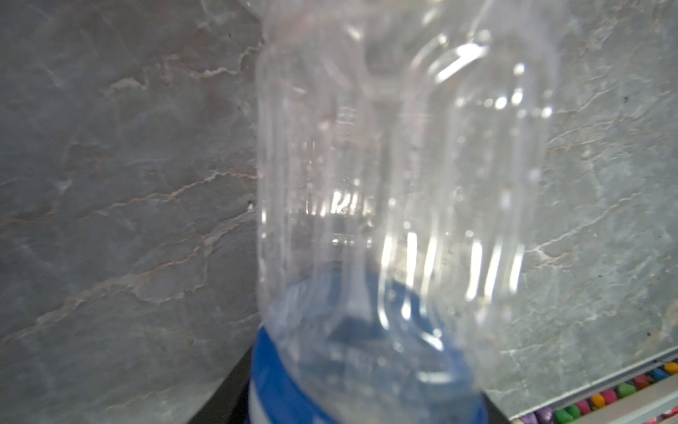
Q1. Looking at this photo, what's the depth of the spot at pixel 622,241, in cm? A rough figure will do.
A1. 14

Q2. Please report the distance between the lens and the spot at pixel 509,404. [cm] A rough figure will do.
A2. 14

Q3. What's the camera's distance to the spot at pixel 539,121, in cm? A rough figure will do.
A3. 12

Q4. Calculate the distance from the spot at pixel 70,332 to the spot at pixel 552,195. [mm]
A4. 230

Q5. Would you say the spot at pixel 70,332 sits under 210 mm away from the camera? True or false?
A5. True.

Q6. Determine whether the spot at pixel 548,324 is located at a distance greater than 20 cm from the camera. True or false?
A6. False.

